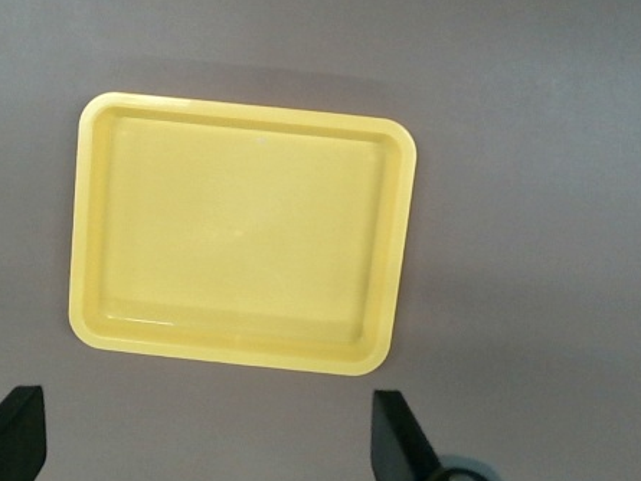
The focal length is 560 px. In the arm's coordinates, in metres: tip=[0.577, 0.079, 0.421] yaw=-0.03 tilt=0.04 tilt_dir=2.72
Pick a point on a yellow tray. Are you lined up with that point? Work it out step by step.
Yellow tray: pixel (239, 235)
Going straight down, the gripper lands at: (253, 217)
Gap right in the image ≈ -0.014 m
Gap up in the image ≈ -0.018 m
Image right, in the arm's axes = (cos(yaw), sin(yaw)) = (cos(-0.03), sin(-0.03)) = (1.000, -0.030)
Image up, in the arm's axes = (-sin(yaw), cos(yaw)) = (0.030, 1.000)
Move = gap right × image right + gap up × image up = -0.014 × (1.000, -0.030) + (-0.018) × (0.030, 1.000) = (-0.015, -0.018) m
Target = tip + move = (0.577, 0.079) + (-0.015, -0.018) = (0.562, 0.061) m
Distance to move = √((-0.015)² + (-0.018)²) = 0.023 m
Lined up (within 0.02 m)? 0.023 ≥ 0.02, so no
